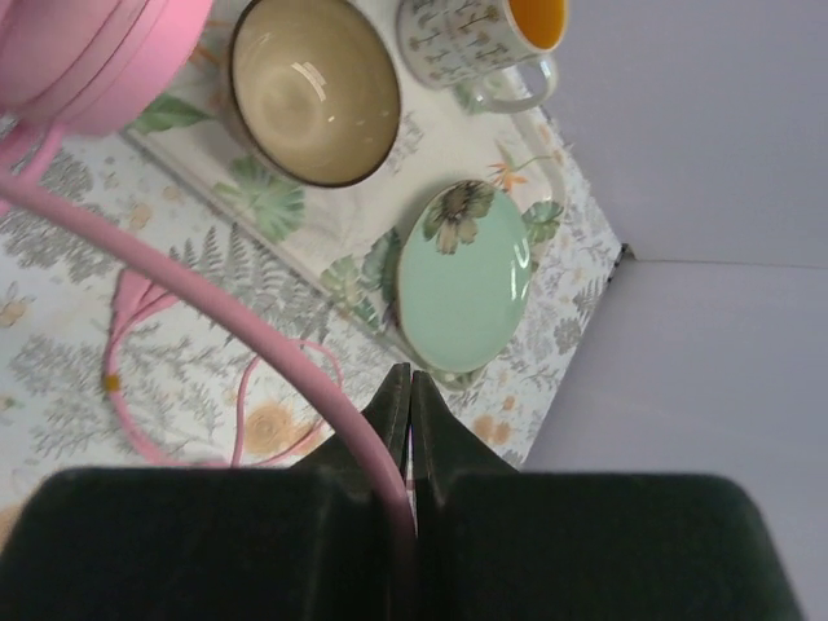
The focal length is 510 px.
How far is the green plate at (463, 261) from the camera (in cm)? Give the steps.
True span ≈ 19.6 cm
Edge pixels: (465, 181), (465, 371)
Span in the image = 371 - 181 = 190 px
Distance = focal length · true span / span in the image = 510 · 19.6 / 190 = 52.6 cm
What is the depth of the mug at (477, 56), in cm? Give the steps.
True span ≈ 12.7 cm
Edge pixels: (404, 56), (550, 56)
Span in the image = 550 - 404 = 146 px
Distance = focal length · true span / span in the image = 510 · 12.7 / 146 = 44.4 cm
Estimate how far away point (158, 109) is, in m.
0.339
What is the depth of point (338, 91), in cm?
39.1
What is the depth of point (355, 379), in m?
0.482
